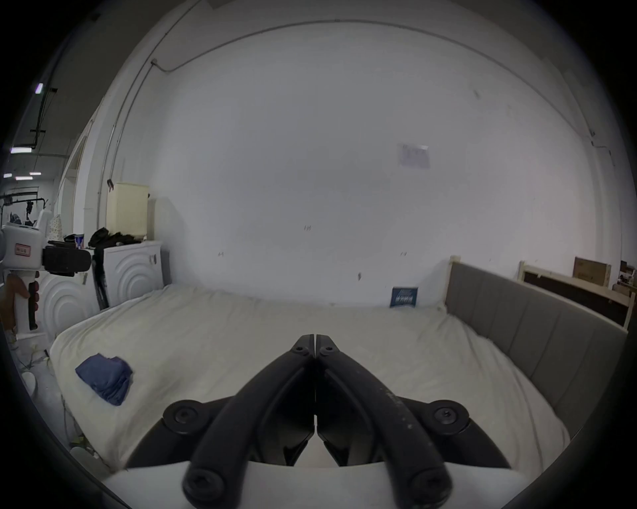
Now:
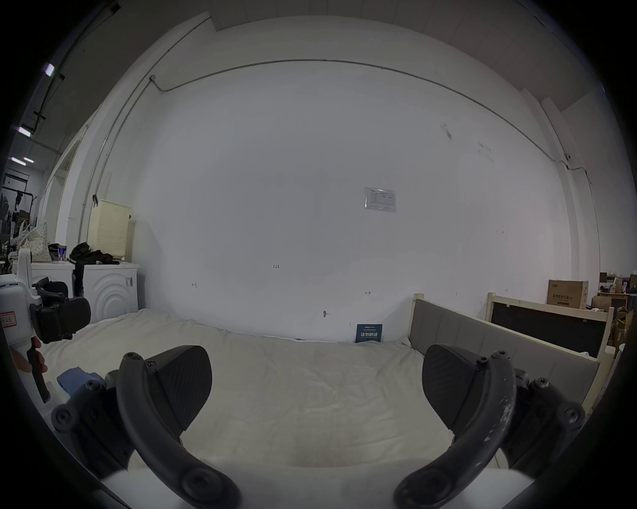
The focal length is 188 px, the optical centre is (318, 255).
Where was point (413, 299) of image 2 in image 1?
[449, 261]
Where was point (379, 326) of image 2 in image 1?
[415, 290]
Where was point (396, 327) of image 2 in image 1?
[431, 291]
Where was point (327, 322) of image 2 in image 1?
[361, 286]
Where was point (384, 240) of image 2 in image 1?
[419, 199]
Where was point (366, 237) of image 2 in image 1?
[400, 196]
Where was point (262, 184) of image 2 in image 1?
[286, 145]
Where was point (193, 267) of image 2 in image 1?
[219, 236]
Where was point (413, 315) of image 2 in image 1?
[450, 278]
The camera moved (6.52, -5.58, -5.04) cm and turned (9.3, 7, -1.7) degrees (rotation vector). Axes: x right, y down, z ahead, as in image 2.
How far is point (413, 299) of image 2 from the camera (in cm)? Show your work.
In image 1: (449, 261)
Lens distortion: too large to triangulate
Estimated depth ~ 114.2 cm
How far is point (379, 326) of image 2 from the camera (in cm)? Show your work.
In image 1: (415, 290)
Lens distortion: too large to triangulate
Estimated depth ~ 117.7 cm
